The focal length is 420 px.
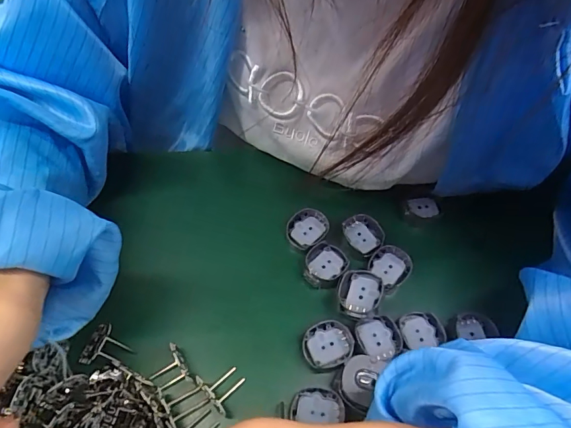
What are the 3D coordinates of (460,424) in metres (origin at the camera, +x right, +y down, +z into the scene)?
(0.052, 0.063, 0.126)

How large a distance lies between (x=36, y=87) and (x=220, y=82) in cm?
10.7

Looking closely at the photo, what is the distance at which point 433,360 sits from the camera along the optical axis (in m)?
0.151

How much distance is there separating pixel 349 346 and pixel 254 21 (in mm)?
188

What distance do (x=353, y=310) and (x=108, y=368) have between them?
14.0 centimetres

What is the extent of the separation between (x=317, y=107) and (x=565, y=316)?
16.6cm

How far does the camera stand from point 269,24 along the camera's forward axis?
0.227 meters

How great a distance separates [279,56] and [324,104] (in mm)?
38

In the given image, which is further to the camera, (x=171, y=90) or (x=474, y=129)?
(x=171, y=90)

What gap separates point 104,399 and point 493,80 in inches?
9.67

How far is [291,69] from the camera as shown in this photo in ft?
0.808

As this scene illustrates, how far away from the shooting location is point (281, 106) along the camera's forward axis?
262 millimetres

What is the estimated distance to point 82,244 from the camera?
0.565ft

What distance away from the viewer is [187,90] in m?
0.280

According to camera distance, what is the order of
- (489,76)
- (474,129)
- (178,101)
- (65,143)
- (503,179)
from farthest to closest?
(178,101), (65,143), (503,179), (474,129), (489,76)

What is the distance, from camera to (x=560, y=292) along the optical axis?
0.639 feet

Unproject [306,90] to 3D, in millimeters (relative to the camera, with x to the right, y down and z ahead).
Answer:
(13, -73, 251)

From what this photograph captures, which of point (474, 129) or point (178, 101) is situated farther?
point (178, 101)

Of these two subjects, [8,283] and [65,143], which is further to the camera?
[65,143]

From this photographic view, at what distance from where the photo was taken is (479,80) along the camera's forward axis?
184 mm

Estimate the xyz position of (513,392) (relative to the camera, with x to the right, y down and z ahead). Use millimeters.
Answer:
(74, 58, 137)

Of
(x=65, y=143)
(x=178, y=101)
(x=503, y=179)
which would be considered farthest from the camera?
(x=178, y=101)

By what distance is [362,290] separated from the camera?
248 millimetres
